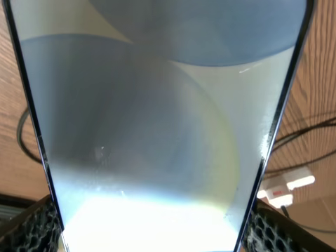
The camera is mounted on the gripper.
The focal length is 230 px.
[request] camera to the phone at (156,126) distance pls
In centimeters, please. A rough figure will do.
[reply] 8
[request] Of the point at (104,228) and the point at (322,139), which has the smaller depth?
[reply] point at (104,228)
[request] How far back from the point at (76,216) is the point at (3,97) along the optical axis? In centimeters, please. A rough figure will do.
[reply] 12
